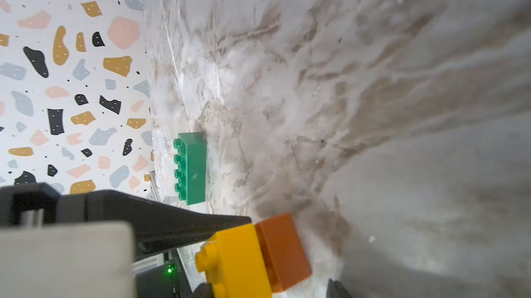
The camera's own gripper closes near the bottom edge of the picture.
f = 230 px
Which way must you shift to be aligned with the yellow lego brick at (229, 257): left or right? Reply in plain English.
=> To center on the yellow lego brick at (229, 257), the arm must translate left.
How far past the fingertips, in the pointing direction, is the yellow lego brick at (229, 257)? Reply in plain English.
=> Along where the gripper points, the separation between its tips and the yellow lego brick at (229, 257) is 9 mm.
